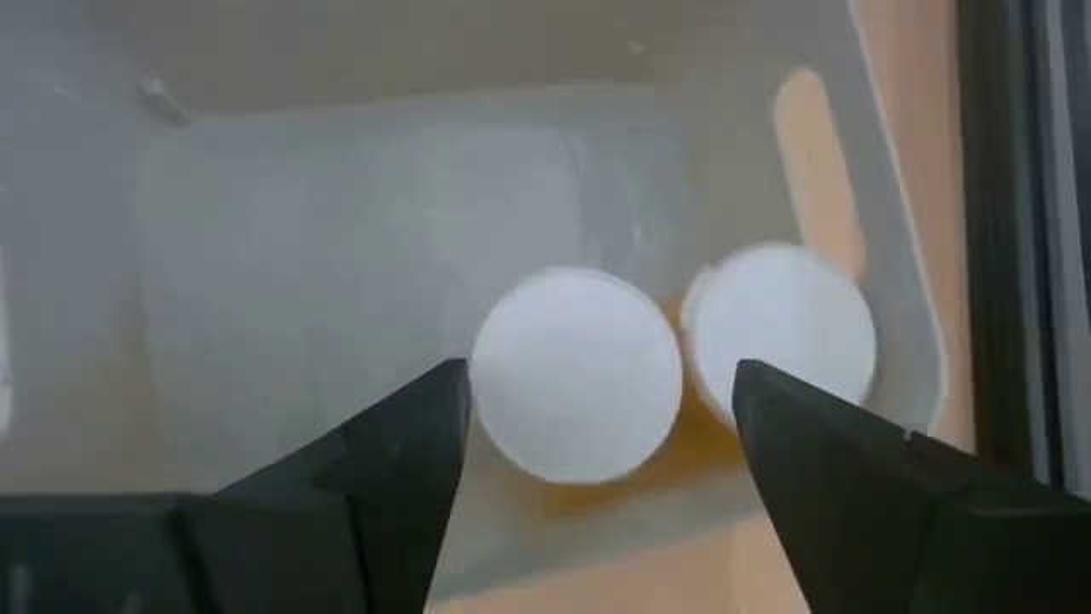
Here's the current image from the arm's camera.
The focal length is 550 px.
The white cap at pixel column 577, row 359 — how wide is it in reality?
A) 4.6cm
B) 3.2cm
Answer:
A
